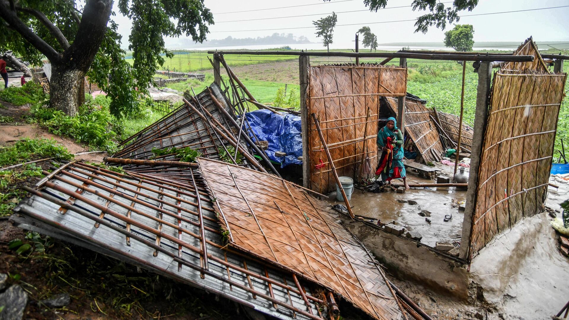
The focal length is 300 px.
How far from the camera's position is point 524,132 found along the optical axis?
5199 mm

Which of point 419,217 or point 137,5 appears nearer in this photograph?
point 419,217

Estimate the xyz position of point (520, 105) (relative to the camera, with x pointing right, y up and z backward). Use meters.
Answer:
(3.76, 0.86, -4.84)

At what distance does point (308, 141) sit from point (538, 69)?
4.29 m

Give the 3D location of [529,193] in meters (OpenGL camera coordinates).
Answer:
(4.67, -0.64, -5.80)

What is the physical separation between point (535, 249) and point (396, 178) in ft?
9.26

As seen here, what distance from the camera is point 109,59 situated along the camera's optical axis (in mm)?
8641

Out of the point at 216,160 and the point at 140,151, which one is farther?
the point at 140,151

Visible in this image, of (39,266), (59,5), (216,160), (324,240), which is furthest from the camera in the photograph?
(59,5)

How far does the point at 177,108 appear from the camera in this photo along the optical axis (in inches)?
301

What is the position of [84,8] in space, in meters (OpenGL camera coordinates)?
(-4.42, 3.35, -6.72)

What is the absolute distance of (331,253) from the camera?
424 centimetres

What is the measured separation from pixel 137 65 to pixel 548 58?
33.0ft

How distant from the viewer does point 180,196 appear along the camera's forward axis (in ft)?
13.1

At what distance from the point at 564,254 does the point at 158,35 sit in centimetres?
1073

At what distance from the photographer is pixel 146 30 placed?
8.50m

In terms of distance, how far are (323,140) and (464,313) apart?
3637 millimetres

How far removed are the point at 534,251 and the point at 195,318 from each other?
18.7 feet

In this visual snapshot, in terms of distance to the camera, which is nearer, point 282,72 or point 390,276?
point 390,276

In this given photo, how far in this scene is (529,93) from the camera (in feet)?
16.4

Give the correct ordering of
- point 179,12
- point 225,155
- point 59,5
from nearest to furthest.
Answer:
1. point 225,155
2. point 59,5
3. point 179,12

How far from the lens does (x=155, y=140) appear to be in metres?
6.80

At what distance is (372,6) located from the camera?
25.1ft
